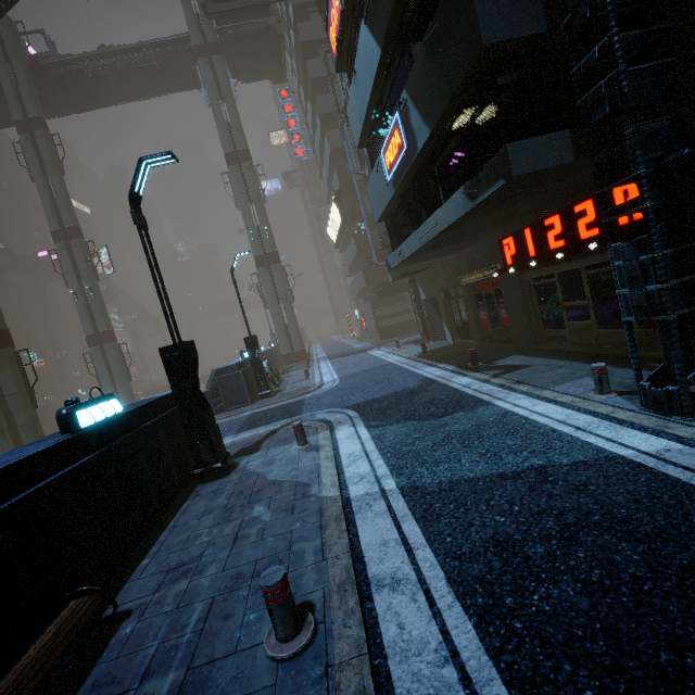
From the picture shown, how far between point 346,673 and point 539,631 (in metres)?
1.46

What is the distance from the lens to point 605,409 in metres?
5.75

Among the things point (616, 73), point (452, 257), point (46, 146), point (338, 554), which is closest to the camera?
point (338, 554)

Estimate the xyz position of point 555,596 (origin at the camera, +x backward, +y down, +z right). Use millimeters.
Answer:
(-2787, 1999, 1668)

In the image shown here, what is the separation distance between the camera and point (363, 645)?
110 inches

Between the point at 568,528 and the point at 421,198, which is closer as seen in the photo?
the point at 568,528

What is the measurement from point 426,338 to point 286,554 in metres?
18.4

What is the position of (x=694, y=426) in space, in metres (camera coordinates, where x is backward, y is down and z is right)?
(-4.56, 1.03, 4.55)

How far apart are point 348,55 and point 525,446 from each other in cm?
1470

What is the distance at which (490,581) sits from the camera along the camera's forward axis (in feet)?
10.1

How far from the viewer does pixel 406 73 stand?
8.77m

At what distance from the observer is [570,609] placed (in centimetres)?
265

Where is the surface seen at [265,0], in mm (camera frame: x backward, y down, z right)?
(-24578, -24540, -5799)

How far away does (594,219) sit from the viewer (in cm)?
743

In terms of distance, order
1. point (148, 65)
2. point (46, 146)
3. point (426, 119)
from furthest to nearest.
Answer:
1. point (148, 65)
2. point (46, 146)
3. point (426, 119)

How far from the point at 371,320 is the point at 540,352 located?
73.2 feet

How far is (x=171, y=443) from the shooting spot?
24.3ft

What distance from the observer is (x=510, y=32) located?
5.31m

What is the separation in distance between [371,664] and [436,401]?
656cm

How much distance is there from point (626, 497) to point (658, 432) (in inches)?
69.2

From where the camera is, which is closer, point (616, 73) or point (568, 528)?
point (568, 528)

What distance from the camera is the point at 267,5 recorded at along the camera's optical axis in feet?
90.3

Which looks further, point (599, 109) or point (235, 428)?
point (235, 428)
